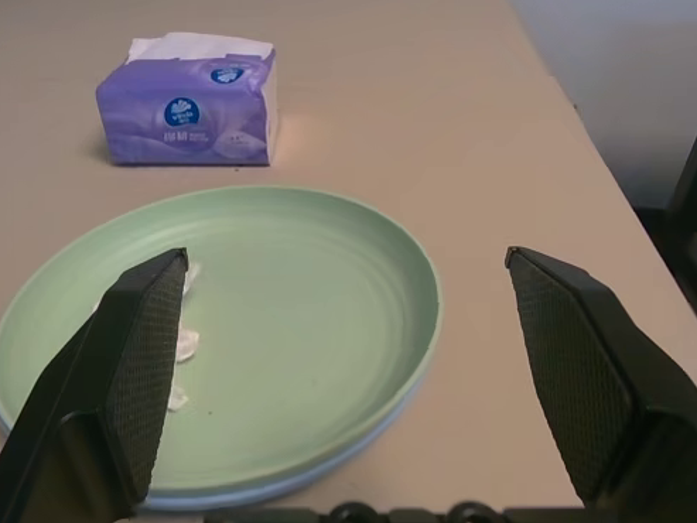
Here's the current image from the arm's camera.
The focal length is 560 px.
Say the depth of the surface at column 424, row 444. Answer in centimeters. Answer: About 25.3 centimeters
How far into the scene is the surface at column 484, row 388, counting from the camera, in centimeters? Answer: About 28.2 centimeters
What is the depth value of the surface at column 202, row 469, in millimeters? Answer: About 235 millimeters
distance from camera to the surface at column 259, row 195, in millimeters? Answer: About 361 millimeters
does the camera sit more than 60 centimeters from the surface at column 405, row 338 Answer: No
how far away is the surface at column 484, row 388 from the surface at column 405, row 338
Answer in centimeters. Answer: About 4.5 centimeters
